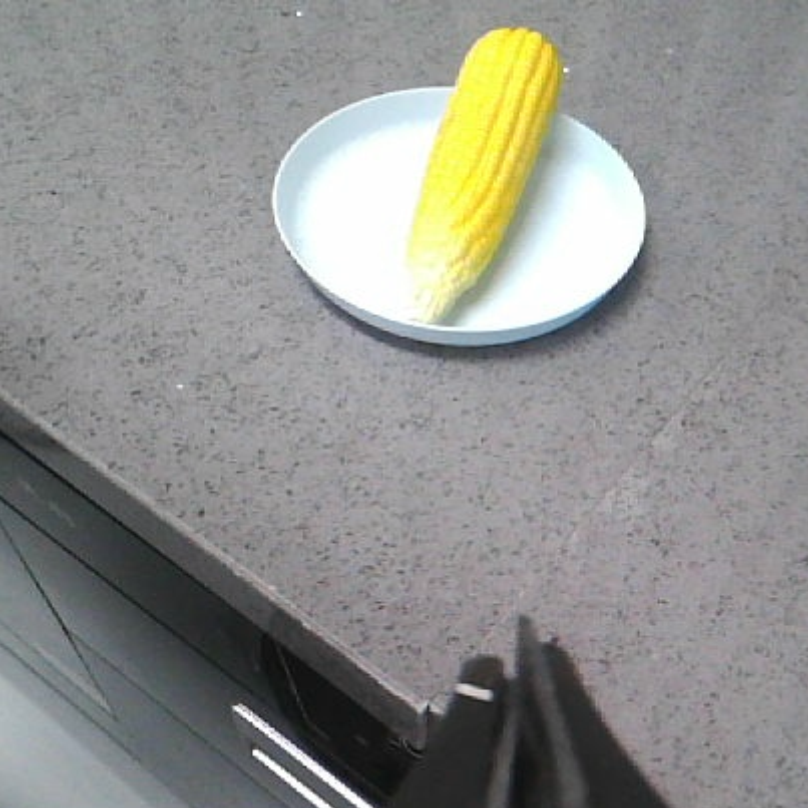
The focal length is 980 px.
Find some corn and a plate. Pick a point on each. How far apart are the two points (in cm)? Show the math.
Corn: pixel (494, 129), depth ≈ 47.2 cm
Plate: pixel (345, 189), depth ≈ 50.8 cm
Offset in the image plane ≈ 7.9 cm
Depth offset = 50.8 - 47.2 = 3.6 cm
Straight-line distance = √(offset in the image plane² + depth offset²) = √(7.9² + 3.6²) = 8.7 cm
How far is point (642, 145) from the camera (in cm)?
55.9
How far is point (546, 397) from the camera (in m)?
0.44
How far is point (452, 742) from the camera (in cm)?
9.1
